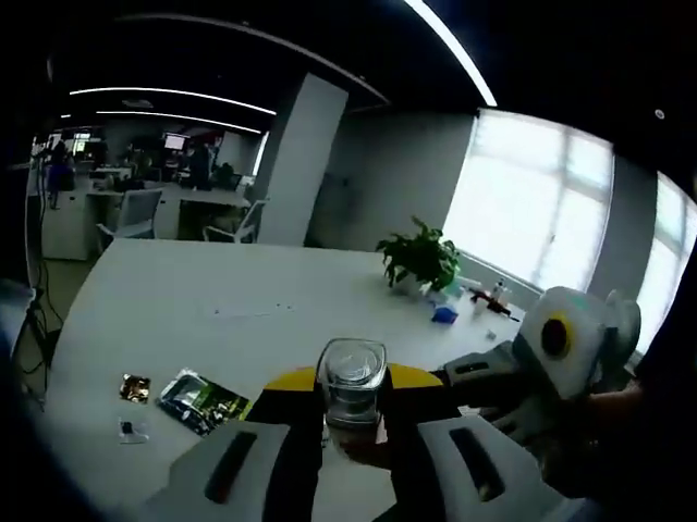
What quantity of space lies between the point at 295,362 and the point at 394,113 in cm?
346.8

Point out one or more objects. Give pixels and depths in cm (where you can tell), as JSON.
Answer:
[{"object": "green sachet", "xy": [198, 396], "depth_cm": 28.8}, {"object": "white table", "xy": [217, 299], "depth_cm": 59.0}, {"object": "potted plant", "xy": [422, 256], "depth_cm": 99.8}, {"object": "clear bottle", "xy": [351, 383]}]

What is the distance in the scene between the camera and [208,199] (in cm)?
202.4

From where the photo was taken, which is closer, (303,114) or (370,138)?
(303,114)

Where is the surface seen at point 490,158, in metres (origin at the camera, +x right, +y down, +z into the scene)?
(1.515, -1.133, 2.026)

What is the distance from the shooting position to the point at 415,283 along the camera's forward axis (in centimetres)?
103.4

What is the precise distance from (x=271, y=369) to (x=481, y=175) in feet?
8.530

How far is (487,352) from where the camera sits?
0.454ft

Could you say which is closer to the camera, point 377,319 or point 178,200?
point 377,319

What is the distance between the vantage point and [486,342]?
0.814m

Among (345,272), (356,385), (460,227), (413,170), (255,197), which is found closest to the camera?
(356,385)

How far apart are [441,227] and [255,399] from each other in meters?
2.527

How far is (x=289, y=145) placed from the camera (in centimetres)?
258.7

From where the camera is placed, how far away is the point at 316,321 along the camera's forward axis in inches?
26.25

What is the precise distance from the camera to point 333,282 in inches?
39.06

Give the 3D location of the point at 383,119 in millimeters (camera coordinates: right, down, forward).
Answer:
(469, -2156, 3004)

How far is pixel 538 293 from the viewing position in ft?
5.518

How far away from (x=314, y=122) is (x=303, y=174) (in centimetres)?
74.1
